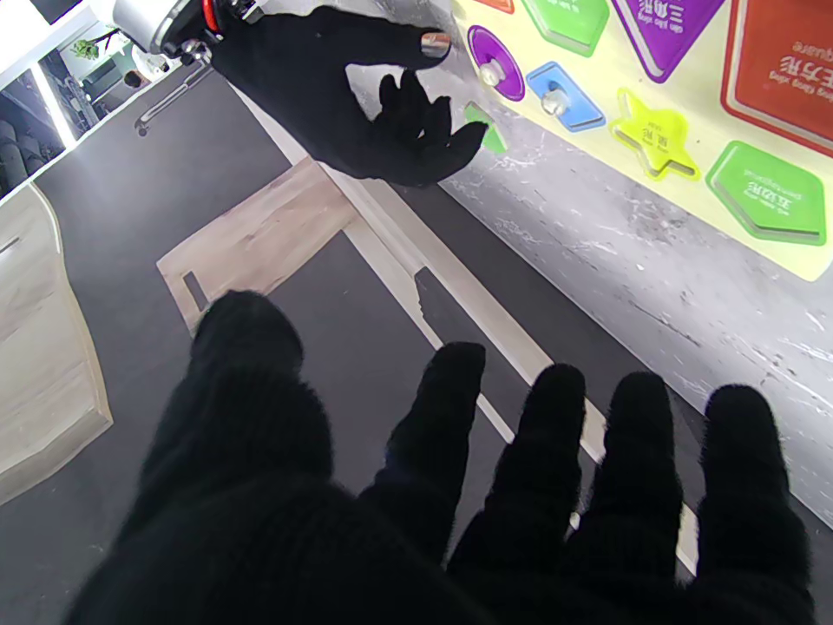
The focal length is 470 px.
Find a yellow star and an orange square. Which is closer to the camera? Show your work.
Yellow star: pixel (648, 131), depth ≈ 20.9 cm
Orange square: pixel (822, 55), depth ≈ 12.6 cm
Comparison: 12.6 < 20.9
Closer: orange square
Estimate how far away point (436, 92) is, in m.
0.412
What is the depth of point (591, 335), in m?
0.550
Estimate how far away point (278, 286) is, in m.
0.721
